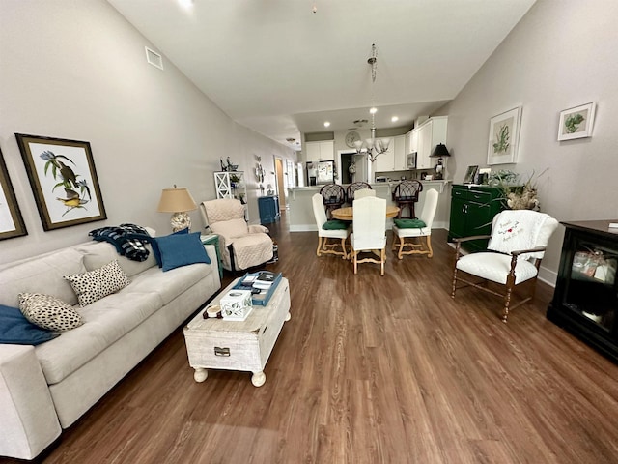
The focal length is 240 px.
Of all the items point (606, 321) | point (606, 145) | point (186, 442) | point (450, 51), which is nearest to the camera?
point (186, 442)

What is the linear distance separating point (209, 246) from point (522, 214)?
3.29 meters

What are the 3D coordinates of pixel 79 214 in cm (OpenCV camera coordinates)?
(-219, -17, 232)

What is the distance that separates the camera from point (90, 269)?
6.63ft

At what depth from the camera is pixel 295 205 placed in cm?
588

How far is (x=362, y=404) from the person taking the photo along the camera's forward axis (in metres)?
1.41

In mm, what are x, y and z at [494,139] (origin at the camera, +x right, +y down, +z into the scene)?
(2753, -1366, 3588)

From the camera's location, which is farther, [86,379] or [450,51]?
[450,51]

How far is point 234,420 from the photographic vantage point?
4.46ft

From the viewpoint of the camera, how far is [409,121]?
21.9ft

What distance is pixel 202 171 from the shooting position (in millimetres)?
4375

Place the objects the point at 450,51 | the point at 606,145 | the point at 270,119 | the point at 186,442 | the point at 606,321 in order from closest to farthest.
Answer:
the point at 186,442 < the point at 606,321 < the point at 606,145 < the point at 450,51 < the point at 270,119

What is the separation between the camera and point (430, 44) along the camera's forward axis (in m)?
3.40

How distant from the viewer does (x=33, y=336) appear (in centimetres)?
129

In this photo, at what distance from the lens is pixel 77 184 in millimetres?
2305

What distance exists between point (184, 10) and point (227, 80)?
4.37 feet

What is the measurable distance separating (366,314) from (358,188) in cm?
342

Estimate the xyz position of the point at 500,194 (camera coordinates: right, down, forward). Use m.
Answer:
(2.38, -0.46, 3.00)

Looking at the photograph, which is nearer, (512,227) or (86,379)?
(86,379)

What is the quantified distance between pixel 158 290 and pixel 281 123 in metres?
5.49

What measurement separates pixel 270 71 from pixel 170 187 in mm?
2409

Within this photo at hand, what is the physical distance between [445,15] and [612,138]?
2.22 metres
